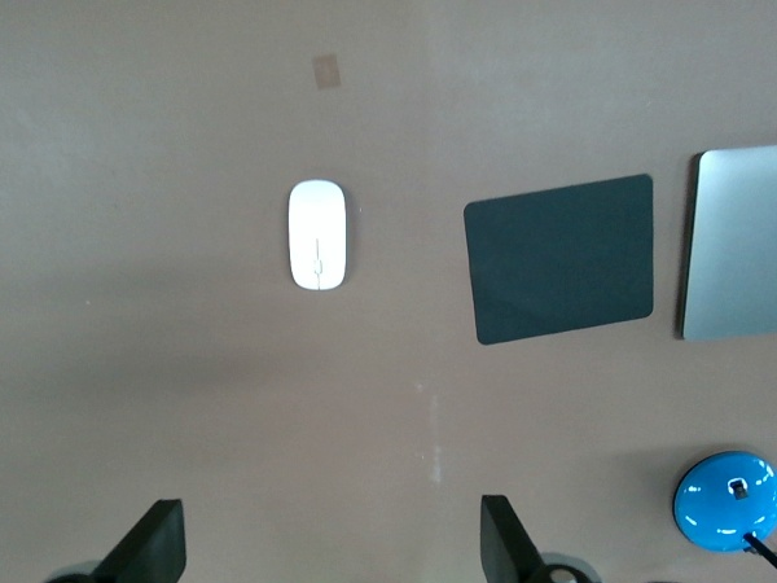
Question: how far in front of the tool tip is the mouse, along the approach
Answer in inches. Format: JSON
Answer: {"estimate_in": 14.1}

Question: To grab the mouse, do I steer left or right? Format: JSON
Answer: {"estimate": "left"}

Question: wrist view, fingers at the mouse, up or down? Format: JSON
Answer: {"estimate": "up"}

